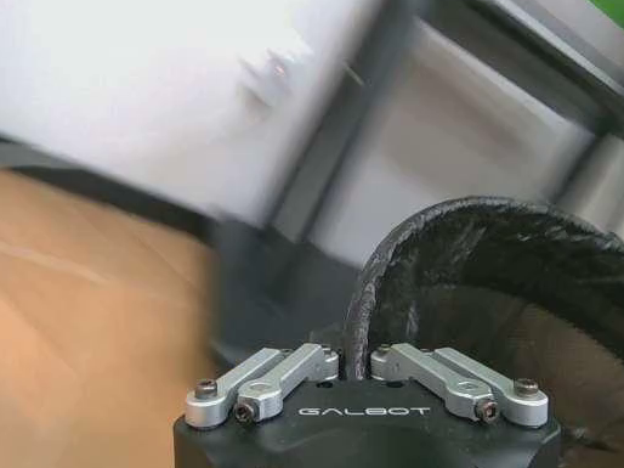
Work out how far the spot at (611, 52) is from the spot at (146, 460). (in centimetres) Just the number.
114.1
The spot at (146, 460) is how far from the camera in centimetres? Just the number.
50.6
Am I right that the spot at (123, 362) is closer to the camera than the spot at (611, 52), or not?
yes
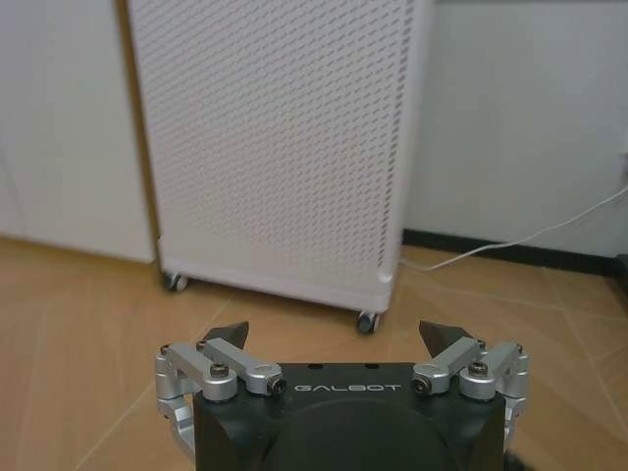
Work out how far the white perforated appliance at (276, 147) is from the spot at (292, 263). (in centimetres) Just the number.
24.4
The white perforated appliance at (276, 147) is how far from the camera in centimetres? Just the number.
72.7
Am I right that the spot at (360, 95) is closer to the camera than the spot at (586, 171), or not?
yes
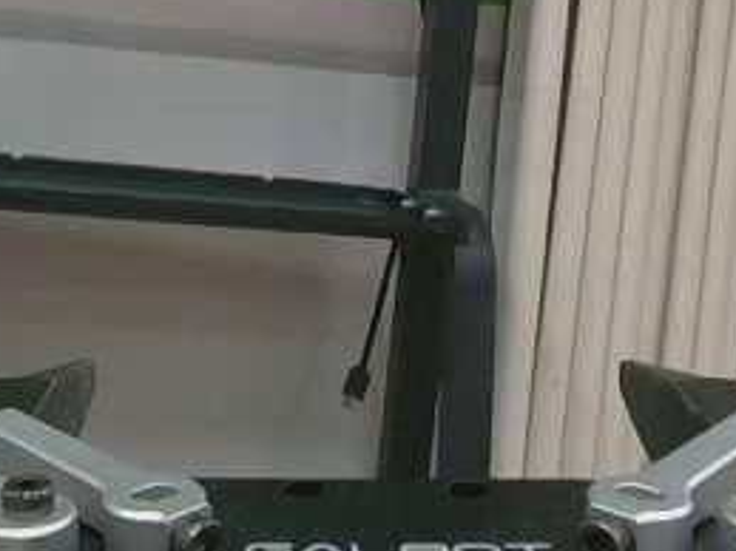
Work out how far the spot at (254, 166) is from the folded white screen at (689, 7). (in centimetres) Just the number.
45.1
The spot at (21, 259) is how far from the camera in centimetres? Just the number.
107.4
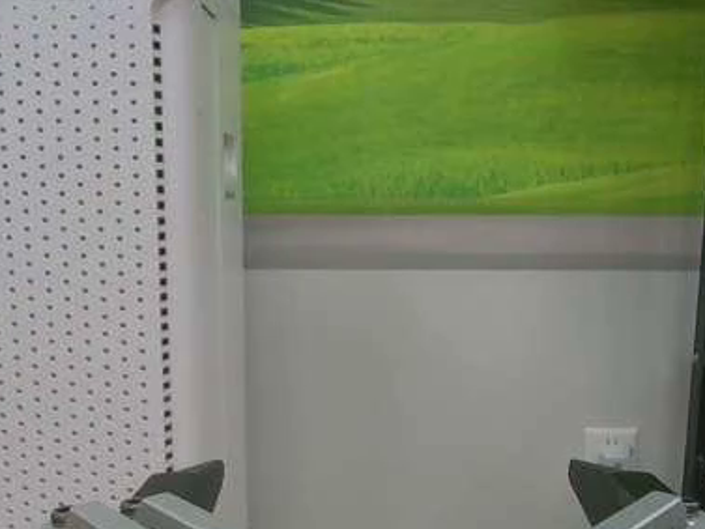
Work out how far the spot at (588, 206) is from the spot at (417, 442). (in centimetres) Just the number.
46.5
The spot at (492, 79) is how far from the camera in centimetres? Just the number.
113.5
